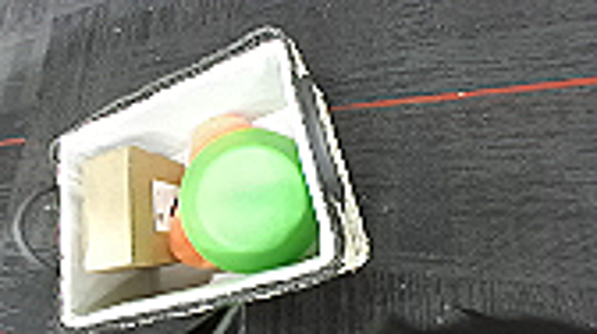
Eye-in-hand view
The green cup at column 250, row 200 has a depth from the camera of 368 millimetres.
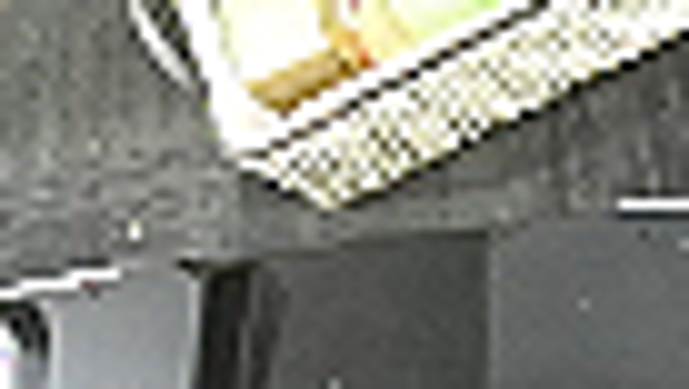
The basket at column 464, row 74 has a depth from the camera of 661 millimetres.
